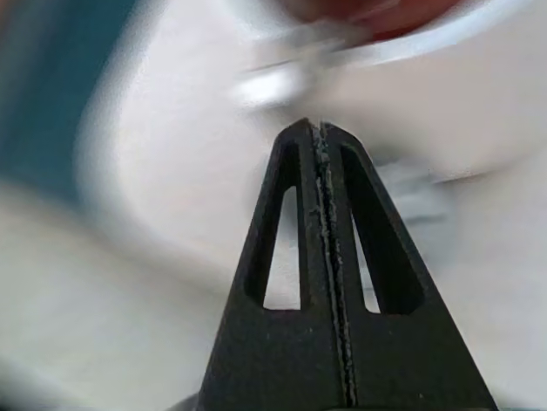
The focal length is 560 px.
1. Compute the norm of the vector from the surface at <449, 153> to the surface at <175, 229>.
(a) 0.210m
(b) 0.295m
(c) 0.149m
(b) 0.295m
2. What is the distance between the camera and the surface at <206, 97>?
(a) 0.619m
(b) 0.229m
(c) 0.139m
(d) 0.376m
(a) 0.619m
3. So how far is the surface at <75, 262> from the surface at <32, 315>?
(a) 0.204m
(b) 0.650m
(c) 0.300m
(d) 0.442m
(a) 0.204m
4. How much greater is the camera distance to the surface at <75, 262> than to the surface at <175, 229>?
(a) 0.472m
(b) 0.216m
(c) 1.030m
(c) 1.030m
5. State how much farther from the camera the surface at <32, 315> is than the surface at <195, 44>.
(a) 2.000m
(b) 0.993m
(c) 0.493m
(b) 0.993m
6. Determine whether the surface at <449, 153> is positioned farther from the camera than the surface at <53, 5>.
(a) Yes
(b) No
(b) No
